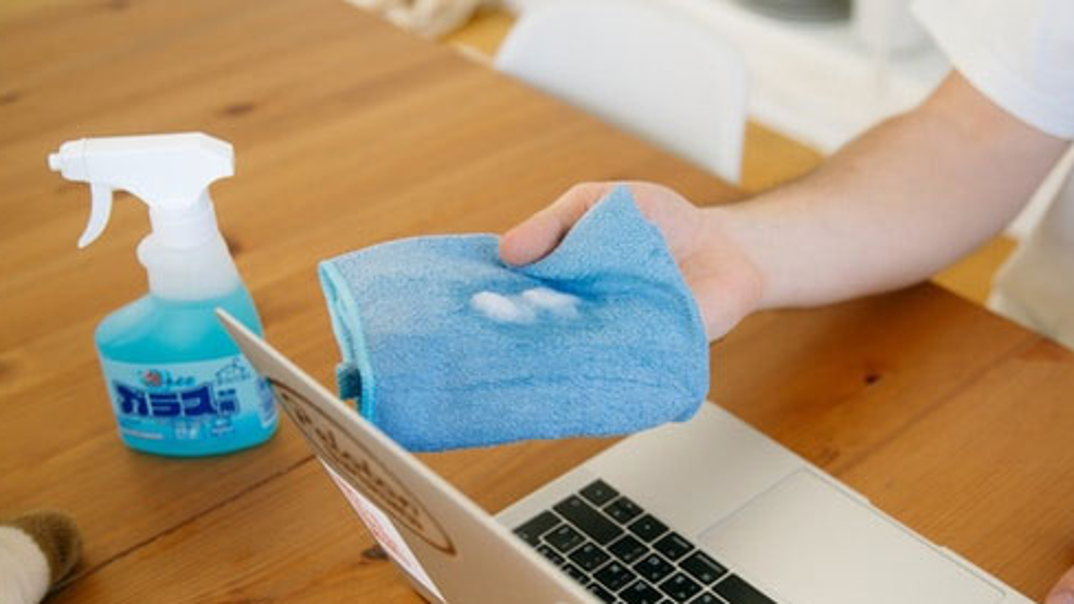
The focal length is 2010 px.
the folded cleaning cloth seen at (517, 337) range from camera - 92.8 cm.
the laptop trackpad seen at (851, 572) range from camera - 98.4 cm.
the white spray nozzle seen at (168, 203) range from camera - 96.5 cm.
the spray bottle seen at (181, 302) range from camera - 100.5 cm.
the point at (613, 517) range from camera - 101.5 cm.
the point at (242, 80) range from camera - 143.8 cm.
